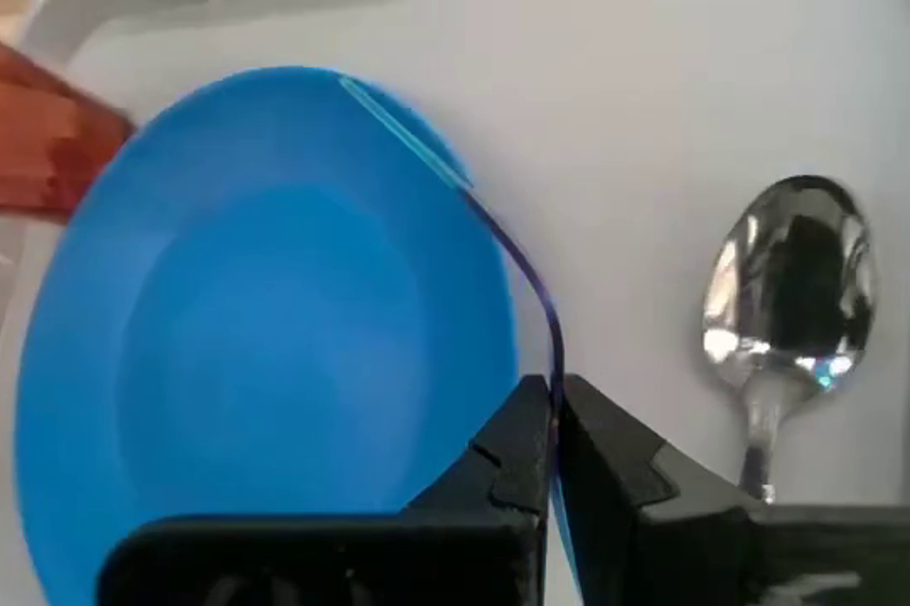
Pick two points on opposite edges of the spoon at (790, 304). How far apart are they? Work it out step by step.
Real span ≈ 7.4 cm
Opposite edges: (746, 436), (832, 181)
Apparent span = sqrt((832 - 746)^2 + (436 - 181)^2) = 269 px
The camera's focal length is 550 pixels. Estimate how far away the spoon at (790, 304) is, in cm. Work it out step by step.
Depth = focal length * real span / apparent span = 550 * 7.4 / 269 = 15.1 cm
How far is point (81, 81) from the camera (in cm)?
30.2
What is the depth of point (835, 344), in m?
0.144
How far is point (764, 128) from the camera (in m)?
0.167
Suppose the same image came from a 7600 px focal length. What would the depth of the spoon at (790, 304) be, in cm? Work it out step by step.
Depth = focal length * real span / apparent span = 7600 * 7.4 / 269 = 209.1 cm
